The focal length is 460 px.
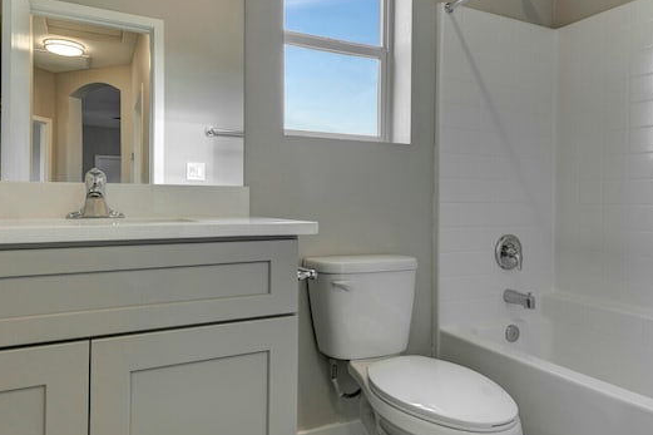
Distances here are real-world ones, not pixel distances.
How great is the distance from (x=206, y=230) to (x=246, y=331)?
26 cm

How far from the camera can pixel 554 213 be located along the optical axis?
2384 millimetres

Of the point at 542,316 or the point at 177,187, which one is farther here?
the point at 542,316

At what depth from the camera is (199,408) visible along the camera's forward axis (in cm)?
103

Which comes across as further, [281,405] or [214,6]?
[214,6]

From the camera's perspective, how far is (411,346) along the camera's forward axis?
2.05 meters

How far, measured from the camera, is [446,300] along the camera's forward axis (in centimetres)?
209

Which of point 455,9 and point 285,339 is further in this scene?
point 455,9

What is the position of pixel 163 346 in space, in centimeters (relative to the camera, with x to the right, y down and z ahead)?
(-35, 27, 98)

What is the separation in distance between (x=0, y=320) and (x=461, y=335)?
5.37ft

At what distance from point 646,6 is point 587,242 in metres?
1.05

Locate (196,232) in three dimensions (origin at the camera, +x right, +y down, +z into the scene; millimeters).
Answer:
(-284, 32, 997)

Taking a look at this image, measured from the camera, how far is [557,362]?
7.14ft

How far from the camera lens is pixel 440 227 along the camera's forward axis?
2.07 metres

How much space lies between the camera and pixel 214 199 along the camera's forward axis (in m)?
1.60

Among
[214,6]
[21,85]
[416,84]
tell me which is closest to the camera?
[21,85]

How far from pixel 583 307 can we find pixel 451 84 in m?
1.17

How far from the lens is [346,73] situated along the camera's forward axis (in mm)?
2078

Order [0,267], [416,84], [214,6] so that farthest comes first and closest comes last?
[416,84], [214,6], [0,267]

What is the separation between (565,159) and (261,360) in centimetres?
193

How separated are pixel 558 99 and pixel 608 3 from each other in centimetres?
48

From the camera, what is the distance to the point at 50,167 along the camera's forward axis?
1.38m

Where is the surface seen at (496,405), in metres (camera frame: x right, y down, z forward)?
(0.47, 0.52, 1.31)
